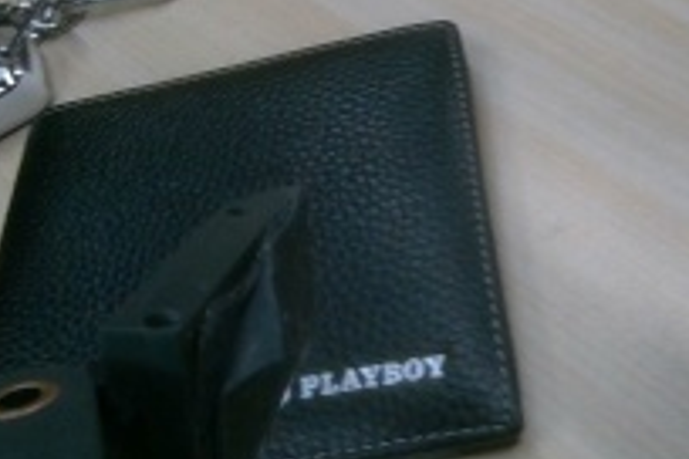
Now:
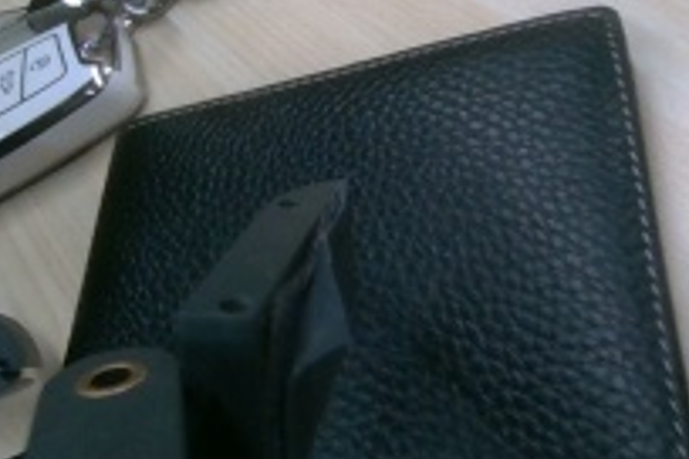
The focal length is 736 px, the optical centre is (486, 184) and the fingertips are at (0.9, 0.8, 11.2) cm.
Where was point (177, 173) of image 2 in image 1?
[92, 147]
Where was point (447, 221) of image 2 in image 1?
[319, 176]
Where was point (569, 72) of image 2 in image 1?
[419, 67]
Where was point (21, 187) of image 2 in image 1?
out of view
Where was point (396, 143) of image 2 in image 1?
[282, 119]
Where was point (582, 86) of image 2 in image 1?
[428, 76]
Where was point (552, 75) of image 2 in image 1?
[406, 69]
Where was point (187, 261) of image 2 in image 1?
[93, 227]
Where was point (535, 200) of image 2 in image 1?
[390, 160]
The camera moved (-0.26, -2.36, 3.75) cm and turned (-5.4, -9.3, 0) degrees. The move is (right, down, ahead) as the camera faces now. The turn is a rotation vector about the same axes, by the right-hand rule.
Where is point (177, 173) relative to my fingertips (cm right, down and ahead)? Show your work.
Match in image 1: (92, 147)
Lens distortion: small
Corrected for the turn = (92, 147) rotated by (5.4, 9.3, 0) degrees = (232, 82)
Shift in y = 82 - 173 = -91 px
Pixels from centre = 82 - 184 = -102 px
Depth = (focal length * move down - pixels from centre * move ahead) / shift = (736 * (-2.36) - (-102) * 3.75) / (-91) = (-1736.96 - (-382.5)) / (-91) = -1354.46 / (-91) = 14.9 cm
Right of the camera = (x - centre x) * depth / focal length = (177 - 486) * 14.9 / 736 = -6.3 cm
Down from the camera = (y - centre y) * depth / focal length = (173 - 184) * 14.9 / 736 = -0.2 cm
From the fingertips = (right, down, depth) - fingertips = (-6.3, -0.2, 14.9) - (0.9, 0.8, 11.2) = (-7.2, -1.0, 3.7) cm
Would the fingertips close on that exact spot? no
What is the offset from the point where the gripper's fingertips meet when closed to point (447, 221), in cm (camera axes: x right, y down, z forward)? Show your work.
Match in image 1: (319, 176)
Lens distortion: small
Corrected for the turn = (319, 176) rotated by (5.4, 9.3, 0) degrees = (441, 107)
Shift in y = 107 - 221 = -114 px
Pixels from centre = 107 - 184 = -77 px
Depth = (focal length * move down - pixels from centre * move ahead) / shift = (736 * (-2.36) - (-77) * 3.75) / (-114) = (-1736.96 - (-288.75)) / (-114) = -1448.21 / (-114) = 12.7 cm
Right of the camera = (x - centre x) * depth / focal length = (447 - 486) * 12.7 / 736 = -0.7 cm
Down from the camera = (y - centre y) * depth / focal length = (221 - 184) * 12.7 / 736 = 0.6 cm
From the fingertips = (right, down, depth) - fingertips = (-0.7, 0.6, 12.7) - (0.9, 0.8, 11.2) = (-1.6, -0.2, 1.5) cm
Would the fingertips close on that exact spot? maybe
